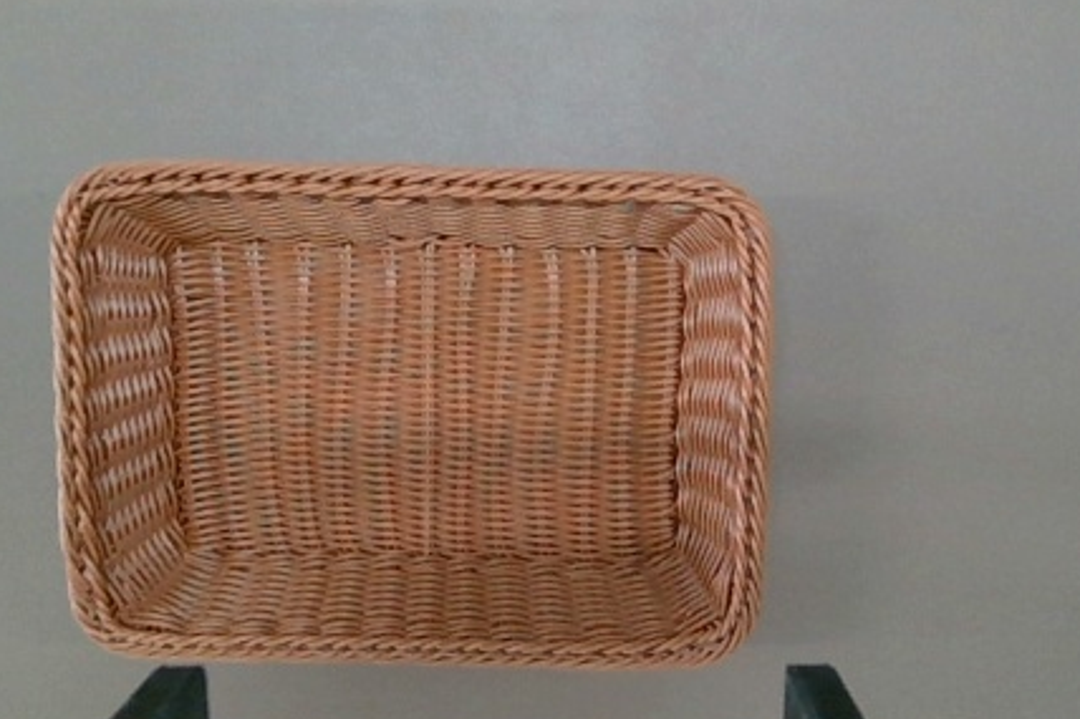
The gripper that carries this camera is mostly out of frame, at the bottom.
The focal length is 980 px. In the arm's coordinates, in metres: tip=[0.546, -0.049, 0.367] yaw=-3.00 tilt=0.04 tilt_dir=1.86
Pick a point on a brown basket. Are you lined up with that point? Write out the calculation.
Brown basket: pixel (392, 409)
Going straight down, the gripper lands at: (538, 352)
Gap right in the picture ≈ -0.079 m
Gap up in the picture ≈ -0.029 m
Picture right, in the arm's axes = (cos(yaw), sin(yaw)) = (cos(-3.00), sin(-3.00)) = (-0.990, -0.141)
Picture up, in the arm's axes = (-sin(yaw), cos(yaw)) = (0.141, -0.990)
Move = gap right × picture right + gap up × picture up = -0.079 × (-0.990, -0.141) + (-0.029) × (0.141, -0.990) = (0.074, 0.040) m
Target = tip + move = (0.546, -0.049) + (0.074, 0.040) = (0.620, -0.009) m
Distance to move = √(0.074² + 0.040²) = 0.084 m
Lined up (within 0.02 m)? 0.084 ≥ 0.02, so no
